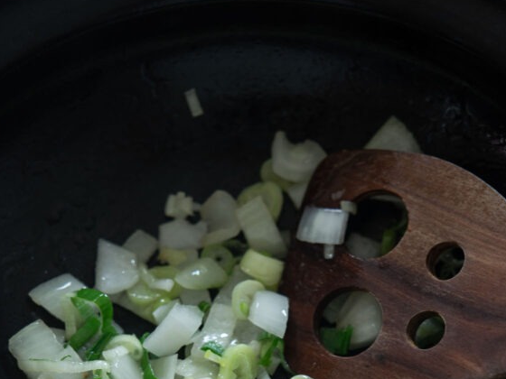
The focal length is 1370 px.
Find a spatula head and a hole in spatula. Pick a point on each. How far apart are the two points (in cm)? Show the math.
Spatula head: at (416, 286), depth ≈ 40.6 cm
Hole in spatula: at (376, 225), depth ≈ 44.1 cm
Offset in the image plane ≈ 2.4 cm
Depth offset = 44.1 - 40.6 = 3.5 cm
Straight-line distance = √(offset in the image plane² + depth offset²) = √(2.4² + 3.5²) = 4.2 cm
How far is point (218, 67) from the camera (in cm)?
43.3
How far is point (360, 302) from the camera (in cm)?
43.2
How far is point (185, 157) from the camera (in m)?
0.446
